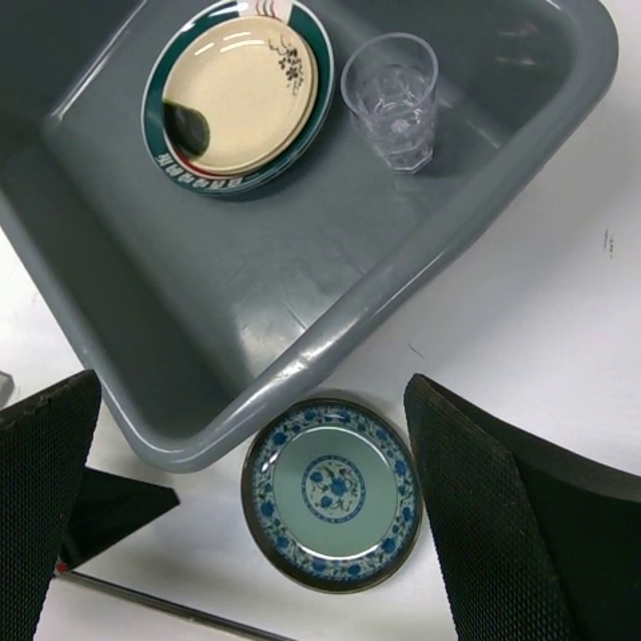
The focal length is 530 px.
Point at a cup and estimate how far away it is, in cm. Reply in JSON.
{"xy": [390, 74], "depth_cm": 37.3}
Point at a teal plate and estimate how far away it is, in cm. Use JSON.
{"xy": [305, 23], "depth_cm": 47.6}
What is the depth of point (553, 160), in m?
0.404
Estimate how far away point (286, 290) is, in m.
0.470
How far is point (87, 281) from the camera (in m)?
0.432
